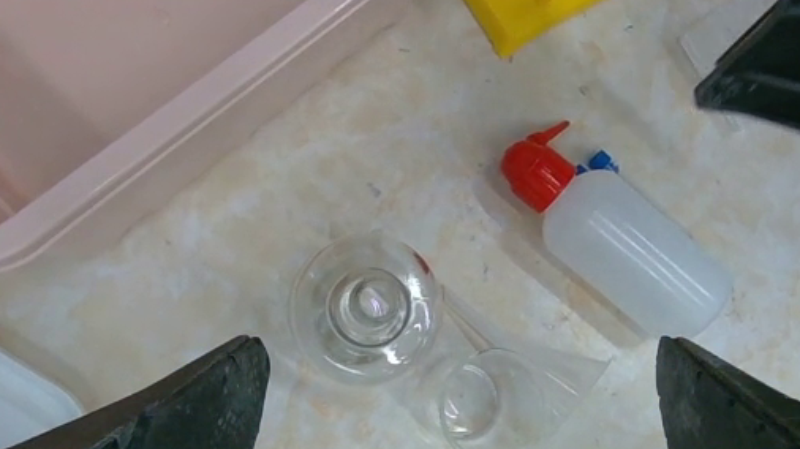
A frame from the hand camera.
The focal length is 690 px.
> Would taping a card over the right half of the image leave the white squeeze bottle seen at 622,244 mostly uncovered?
no
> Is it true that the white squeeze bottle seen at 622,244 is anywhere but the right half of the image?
no
